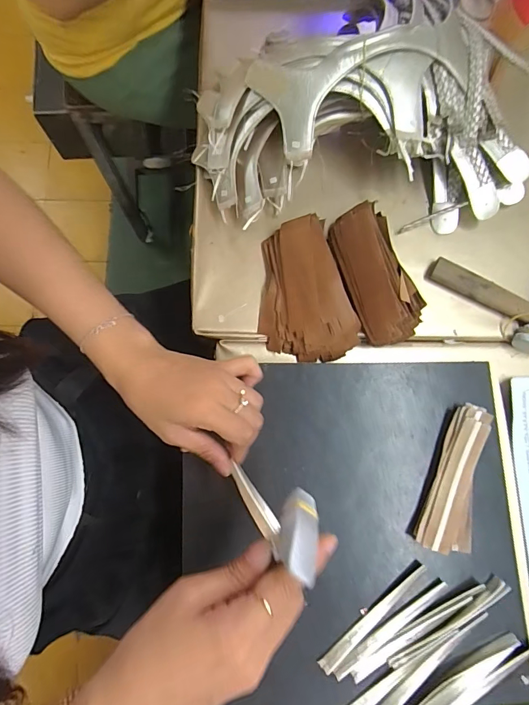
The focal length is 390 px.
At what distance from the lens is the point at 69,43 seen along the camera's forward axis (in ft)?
1.83

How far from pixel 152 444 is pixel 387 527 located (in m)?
0.27

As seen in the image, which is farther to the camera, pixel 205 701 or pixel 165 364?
pixel 165 364

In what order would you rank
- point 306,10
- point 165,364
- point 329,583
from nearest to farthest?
1. point 165,364
2. point 329,583
3. point 306,10

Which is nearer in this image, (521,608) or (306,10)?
(521,608)

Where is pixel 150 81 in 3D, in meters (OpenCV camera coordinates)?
(-0.175, -0.417, 0.605)

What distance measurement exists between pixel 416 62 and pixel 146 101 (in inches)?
18.11

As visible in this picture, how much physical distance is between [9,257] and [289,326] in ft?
0.80

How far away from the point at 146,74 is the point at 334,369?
0.54m

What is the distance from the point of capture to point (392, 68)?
1.169ft

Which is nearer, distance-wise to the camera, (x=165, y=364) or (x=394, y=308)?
(x=165, y=364)

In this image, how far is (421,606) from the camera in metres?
0.35

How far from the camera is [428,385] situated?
38.8cm

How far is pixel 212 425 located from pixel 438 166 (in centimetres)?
36.7

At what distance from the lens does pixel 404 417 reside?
38.0 centimetres

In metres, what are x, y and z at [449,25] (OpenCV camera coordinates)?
(0.178, -0.315, 0.379)

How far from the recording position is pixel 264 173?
1.339 feet

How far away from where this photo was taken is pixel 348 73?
35.6cm

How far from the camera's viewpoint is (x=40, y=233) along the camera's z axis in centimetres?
31.7

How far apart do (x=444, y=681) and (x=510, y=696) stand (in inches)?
2.42

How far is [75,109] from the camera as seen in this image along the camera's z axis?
0.71m

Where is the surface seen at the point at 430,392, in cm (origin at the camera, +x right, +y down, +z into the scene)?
(16.4, 4.0, 38.7)

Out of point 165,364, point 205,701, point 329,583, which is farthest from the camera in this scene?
point 329,583
